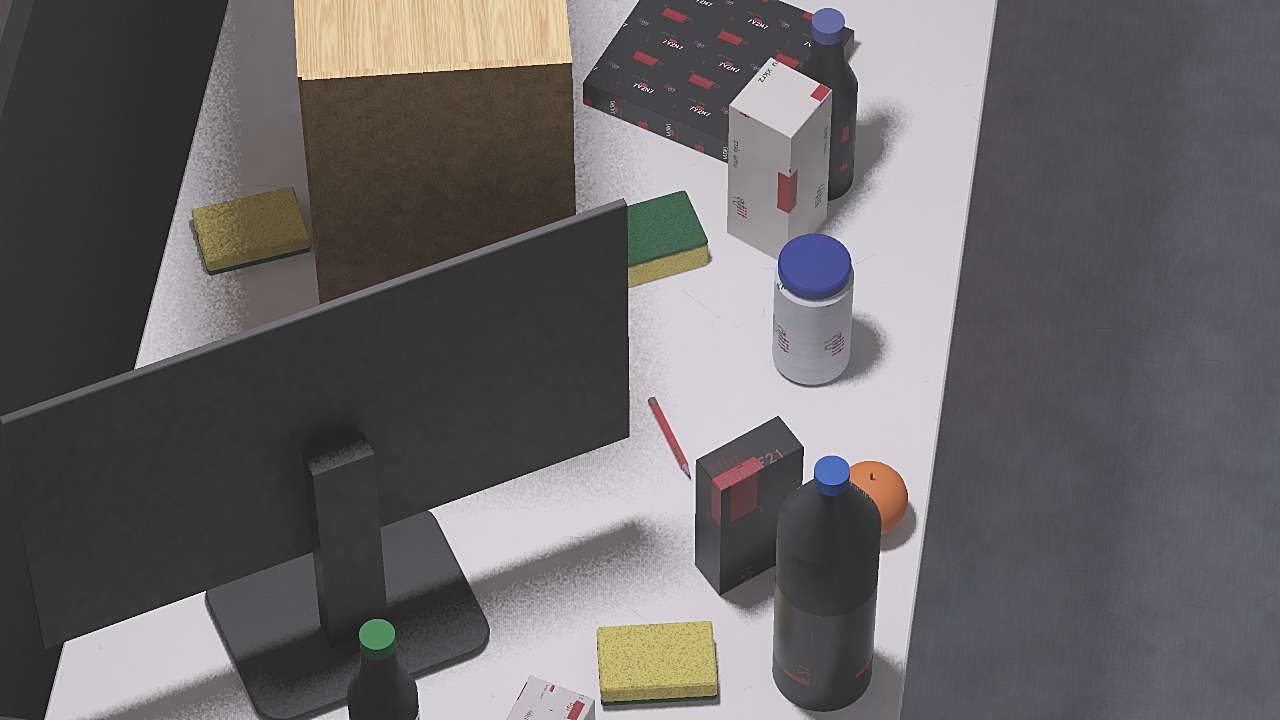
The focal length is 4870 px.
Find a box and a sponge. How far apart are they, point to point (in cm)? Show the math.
Box: pixel (778, 158), depth: about 442.4 cm
Sponge: pixel (656, 663), depth: about 425.8 cm
Gap in the image plane: about 46.2 cm
Depth gap = 442.4 - 425.8 = 16.6 cm
Straight-line distance = sqrt(gap in the image plane^2 + depth gap^2) = sqrt(46.2^2 + 16.6^2) = 49.1 cm
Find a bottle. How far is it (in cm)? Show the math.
Position in the image: (826, 590)
Edge pixels: (775, 581), (877, 585)
Size in pixels = sqrt((877 - 775)^2 + (585 - 581)^2) = 102 px
Real size: about 8.6 cm
Depth = focal length * real size / size in pixels = 4870 * 8.6 / 102 = 410.6 cm
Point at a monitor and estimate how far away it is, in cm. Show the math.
Position in the image: (327, 460)
Edge pixels: (35, 608), (628, 401)
Size in pixels = sqrt((628 - 35)^2 + (608 - 401)^2) = 628 px
Real size: about 54.4 cm
Depth = focal length * real size / size in pixels = 4870 * 54.4 / 628 = 421.9 cm
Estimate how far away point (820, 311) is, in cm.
436.6
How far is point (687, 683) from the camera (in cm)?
424.6
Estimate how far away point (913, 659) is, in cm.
516.3
